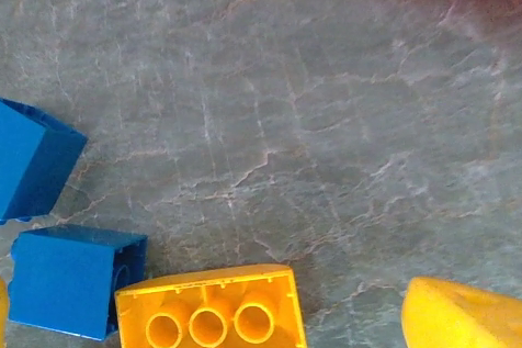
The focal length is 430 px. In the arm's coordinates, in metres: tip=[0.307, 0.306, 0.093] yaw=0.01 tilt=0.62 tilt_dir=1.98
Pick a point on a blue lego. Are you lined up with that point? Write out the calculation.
Blue lego: at (14, 159)
Spot straight below the gripper: (258, 250)
Gap right in the picture ≈ -0.084 m
Gap up in the picture ≈ 0.034 m
Picture right, in the arm's axes = (cos(yaw), sin(yaw)) = (cos(0.01), sin(0.01)) = (1.000, 0.010)
Picture up, in the arm's axes = (-sin(yaw), cos(yaw)) = (-0.010, 1.000)
Move = gap right × picture right + gap up × picture up = -0.084 × (1.000, 0.010) + 0.034 × (-0.010, 1.000) = (-0.084, 0.033) m
New position = tip + move = (0.307, 0.306) + (-0.084, 0.033) = (0.223, 0.339) m
Length of the move = √((-0.084)² + 0.033²) = 0.090 m
Lined up (within 0.02 m)? 0.090 ≥ 0.02, so no
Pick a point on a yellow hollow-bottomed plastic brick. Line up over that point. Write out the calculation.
Yellow hollow-bottomed plastic brick: at (226, 322)
Spot straight below the gripper: (258, 250)
Gap right in the picture ≈ -0.007 m
Gap up in the picture ≈ -0.021 m
Picture right, in the arm's axes = (cos(yaw), sin(yaw)) = (cos(0.01), sin(0.01)) = (1.000, 0.010)
Picture up, in the arm's axes = (-sin(yaw), cos(yaw)) = (-0.010, 1.000)
Move = gap right × picture right + gap up × picture up = -0.007 × (1.000, 0.010) + (-0.021) × (-0.010, 1.000) = (-0.007, -0.021) m
New position = tip + move = (0.307, 0.306) + (-0.007, -0.021) = (0.300, 0.285) m
Length of the move = √((-0.007)² + (-0.021)²) = 0.022 m
Already lined up (within 0.02 m)? 0.022 ≥ 0.02, so no
